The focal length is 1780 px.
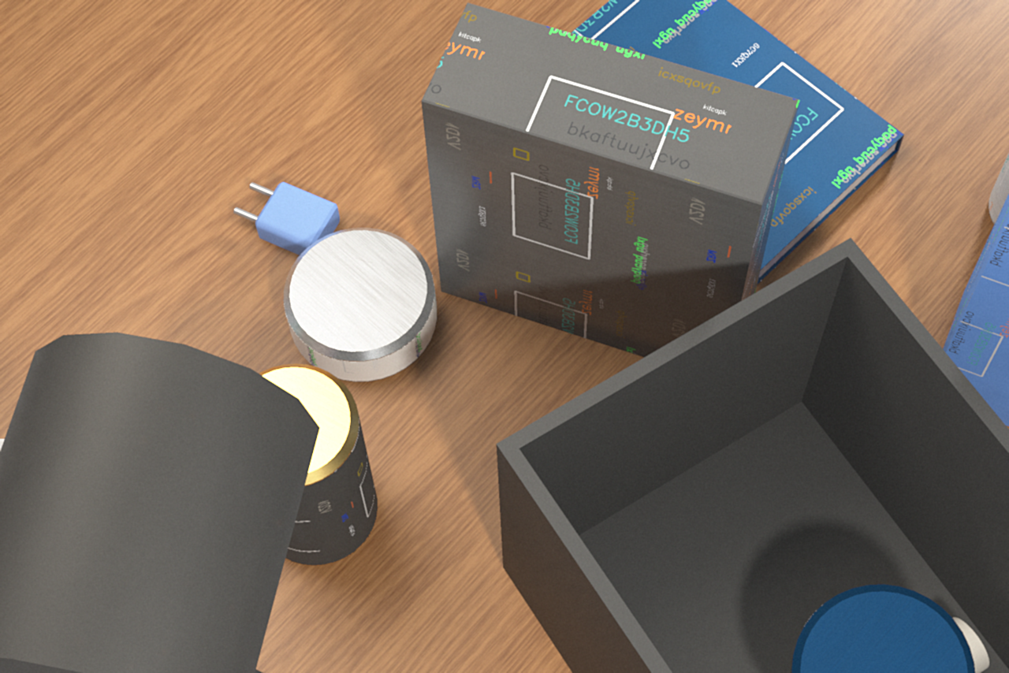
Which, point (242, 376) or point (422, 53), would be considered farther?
point (422, 53)

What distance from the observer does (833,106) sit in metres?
1.067

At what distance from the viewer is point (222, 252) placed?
105.0 cm

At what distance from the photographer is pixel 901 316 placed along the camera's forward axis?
0.834 m

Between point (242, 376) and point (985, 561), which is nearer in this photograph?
point (242, 376)

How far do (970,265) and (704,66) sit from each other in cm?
19.9

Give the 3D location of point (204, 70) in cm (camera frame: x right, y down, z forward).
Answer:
(-18.7, -16.6, 110.9)

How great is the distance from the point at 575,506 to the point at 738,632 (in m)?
0.112

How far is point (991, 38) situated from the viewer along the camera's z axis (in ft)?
3.640

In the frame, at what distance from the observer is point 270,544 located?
479mm

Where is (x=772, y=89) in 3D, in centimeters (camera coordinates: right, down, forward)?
(16.2, -14.9, 107.3)

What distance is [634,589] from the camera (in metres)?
0.951

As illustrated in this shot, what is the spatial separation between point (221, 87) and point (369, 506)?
31.1cm

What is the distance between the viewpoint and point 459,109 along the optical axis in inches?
33.72

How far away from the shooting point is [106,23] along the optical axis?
1.126 meters

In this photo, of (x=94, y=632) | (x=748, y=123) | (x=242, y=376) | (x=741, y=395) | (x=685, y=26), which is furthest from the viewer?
(x=685, y=26)

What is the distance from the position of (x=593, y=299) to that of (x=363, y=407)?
0.477 ft
